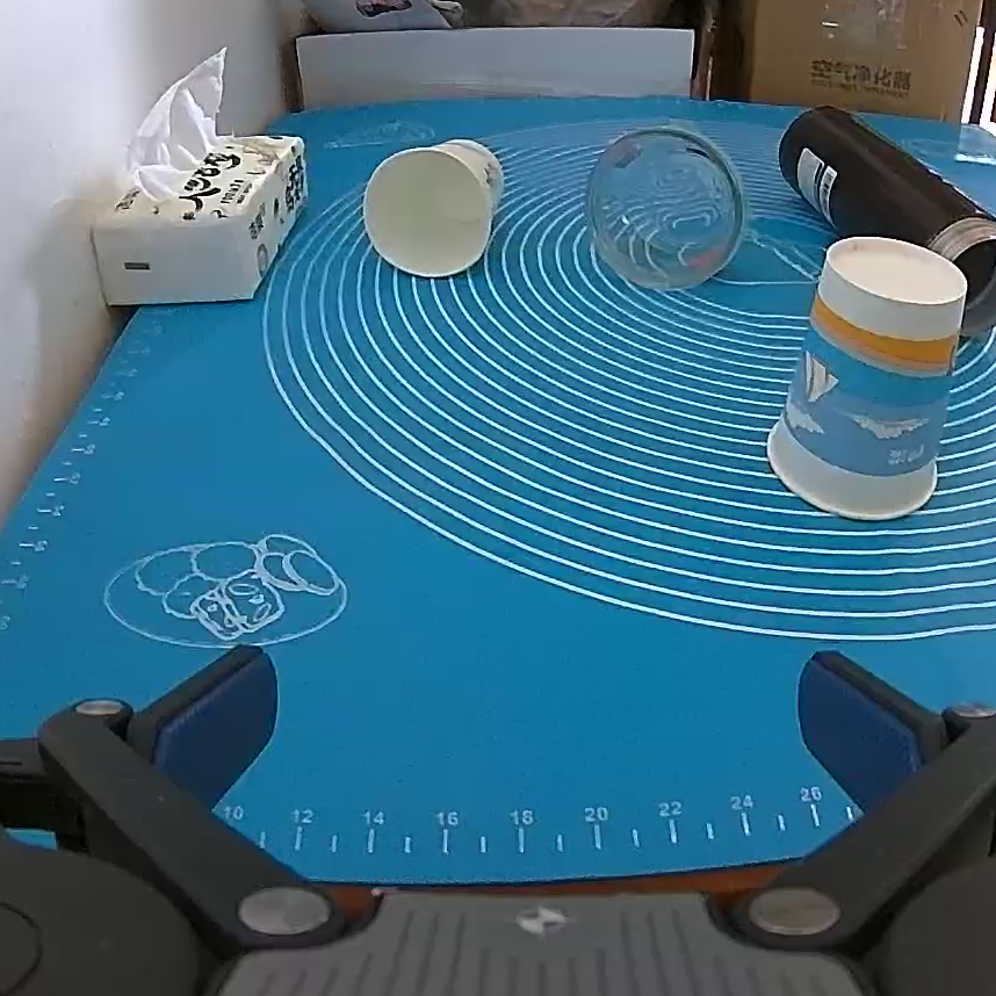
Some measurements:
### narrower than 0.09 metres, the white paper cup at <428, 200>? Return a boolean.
True

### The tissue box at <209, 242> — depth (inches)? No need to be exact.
Approx. 16 inches

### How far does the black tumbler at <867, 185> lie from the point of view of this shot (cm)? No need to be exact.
Approx. 44 centimetres

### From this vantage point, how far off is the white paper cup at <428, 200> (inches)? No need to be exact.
Approx. 17 inches

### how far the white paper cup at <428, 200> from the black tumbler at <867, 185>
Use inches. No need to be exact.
Approx. 9 inches

